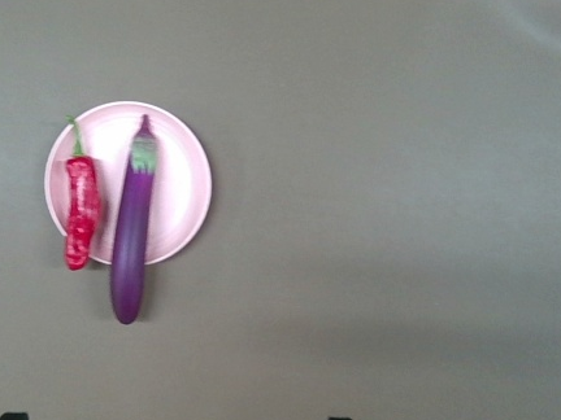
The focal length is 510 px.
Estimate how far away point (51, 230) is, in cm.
63.6
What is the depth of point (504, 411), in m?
0.659
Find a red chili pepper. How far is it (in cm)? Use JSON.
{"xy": [83, 215], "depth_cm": 58.8}
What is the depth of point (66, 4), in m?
0.613
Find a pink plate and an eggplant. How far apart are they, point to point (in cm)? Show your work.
Pink plate: at (182, 193), depth ≈ 62.5 cm
Eggplant: at (135, 200), depth ≈ 58.3 cm
Gap across the image ≈ 5.3 cm
Depth gap = 62.5 - 58.3 = 4.2 cm
Distance = √(gap across the image² + depth gap²) = √(5.3² + 4.2²) = 6.8 cm
